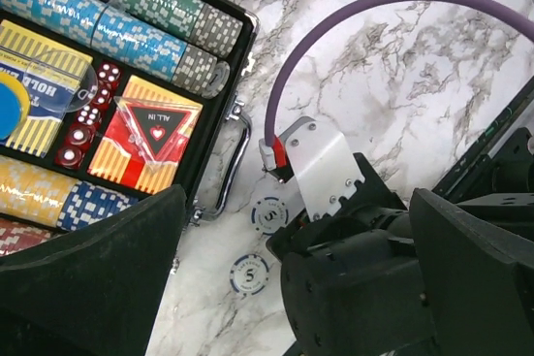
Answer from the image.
How far are the tips of the gripper jaws from the white bracket @ (326,170)?
13.9 cm

